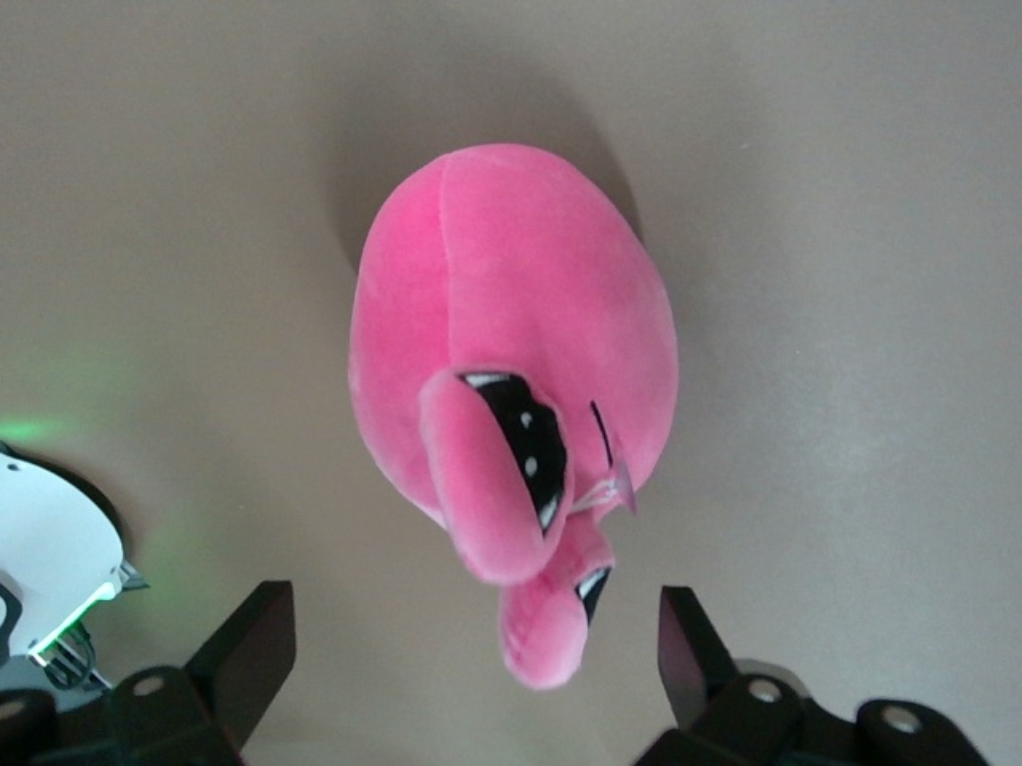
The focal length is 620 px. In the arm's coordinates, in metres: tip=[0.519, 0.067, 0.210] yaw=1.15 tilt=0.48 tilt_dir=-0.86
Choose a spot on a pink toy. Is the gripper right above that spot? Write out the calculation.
Pink toy: pixel (513, 374)
Going straight down, the gripper lands at: (490, 581)
Gap right in the picture ≈ -0.002 m
Gap up in the picture ≈ 0.044 m
Picture right, in the arm's axes = (cos(yaw), sin(yaw)) = (cos(1.15), sin(1.15)) = (0.408, 0.913)
Picture up, in the arm's axes = (-sin(yaw), cos(yaw)) = (-0.913, 0.408)
Move = gap right × picture right + gap up × picture up = -0.002 × (0.408, 0.913) + 0.044 × (-0.913, 0.408) = (-0.041, 0.016) m
Target = tip + move = (0.519, 0.067) + (-0.041, 0.016) = (0.478, 0.083) m
Distance to move = √((-0.041)² + 0.016²) = 0.044 m
Lined up (within 0.02 m)? 0.044 ≥ 0.02, so no
